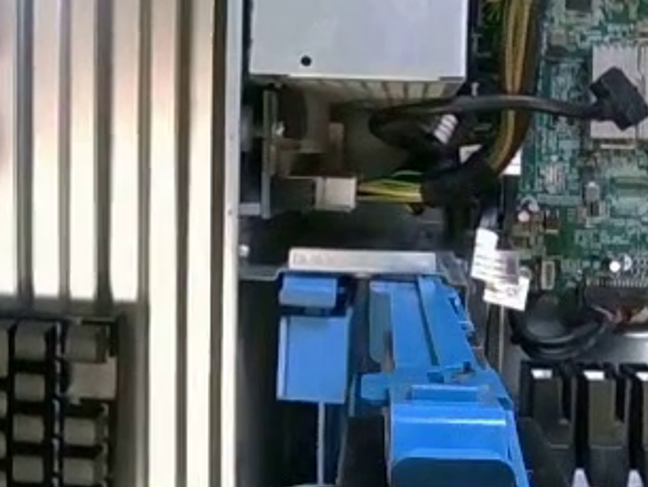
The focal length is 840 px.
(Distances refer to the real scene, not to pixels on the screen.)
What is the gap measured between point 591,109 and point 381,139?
88 mm

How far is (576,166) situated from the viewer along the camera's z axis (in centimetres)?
38.0

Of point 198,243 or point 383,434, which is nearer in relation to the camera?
point 383,434

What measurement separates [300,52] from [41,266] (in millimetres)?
245

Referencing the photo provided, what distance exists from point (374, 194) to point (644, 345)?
0.169m

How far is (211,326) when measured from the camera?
0.418 meters

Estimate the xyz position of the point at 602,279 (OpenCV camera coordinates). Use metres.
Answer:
(0.130, 0.017, 0.383)

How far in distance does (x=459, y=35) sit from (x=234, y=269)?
0.304 ft

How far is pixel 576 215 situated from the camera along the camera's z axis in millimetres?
382

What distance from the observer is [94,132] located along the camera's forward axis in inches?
16.65

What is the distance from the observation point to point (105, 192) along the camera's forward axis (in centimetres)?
42.5

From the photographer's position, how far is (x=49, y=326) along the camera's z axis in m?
0.403

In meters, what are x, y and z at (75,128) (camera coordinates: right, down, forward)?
(-0.124, -0.058, 0.424)

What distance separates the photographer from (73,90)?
422 millimetres

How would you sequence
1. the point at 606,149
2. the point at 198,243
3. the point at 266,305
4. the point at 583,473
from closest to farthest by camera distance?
the point at 266,305
the point at 583,473
the point at 606,149
the point at 198,243

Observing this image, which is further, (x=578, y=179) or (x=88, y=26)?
(x=88, y=26)

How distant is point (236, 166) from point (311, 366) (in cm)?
6.5

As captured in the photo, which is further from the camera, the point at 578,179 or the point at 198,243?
the point at 198,243

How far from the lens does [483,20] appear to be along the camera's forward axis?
35.2 centimetres

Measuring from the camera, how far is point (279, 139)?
272mm

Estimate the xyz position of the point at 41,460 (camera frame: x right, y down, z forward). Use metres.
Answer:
(-0.131, 0.100, 0.400)

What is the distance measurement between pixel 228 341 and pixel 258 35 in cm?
8.8

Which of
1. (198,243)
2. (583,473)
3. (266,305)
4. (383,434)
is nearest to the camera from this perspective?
(383,434)
